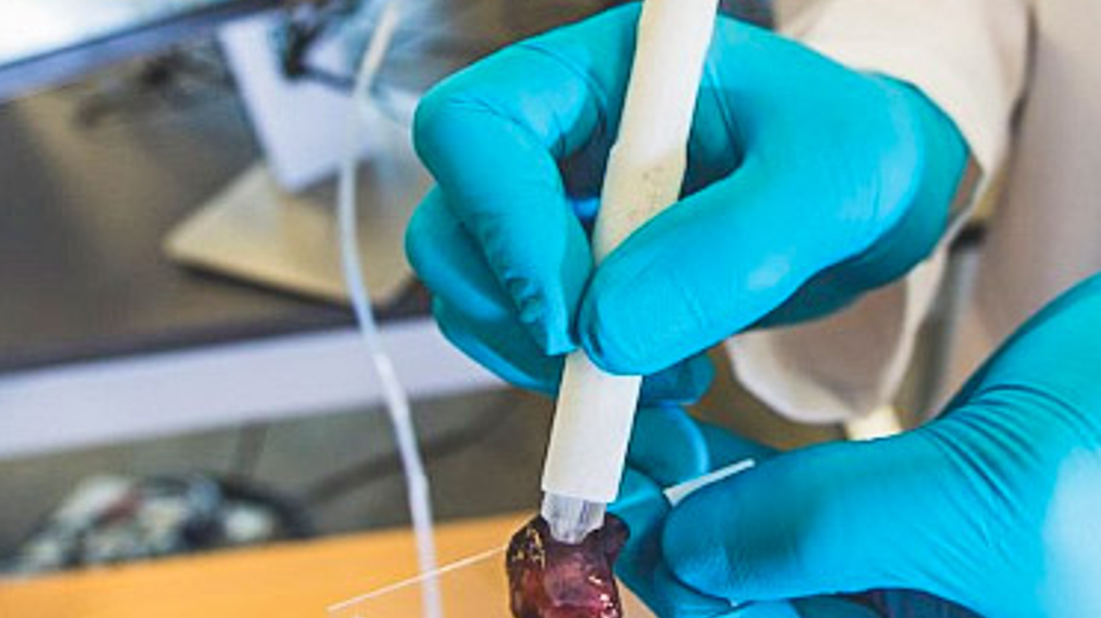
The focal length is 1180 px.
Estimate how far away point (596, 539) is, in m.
0.233
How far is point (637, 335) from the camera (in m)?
0.215
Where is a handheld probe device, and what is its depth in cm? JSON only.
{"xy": [655, 122], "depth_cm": 22.3}
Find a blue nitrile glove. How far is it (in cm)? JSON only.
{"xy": [1001, 554], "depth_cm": 21.5}
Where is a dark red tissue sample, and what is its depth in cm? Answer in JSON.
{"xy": [566, 581], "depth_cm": 23.1}
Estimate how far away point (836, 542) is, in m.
0.215
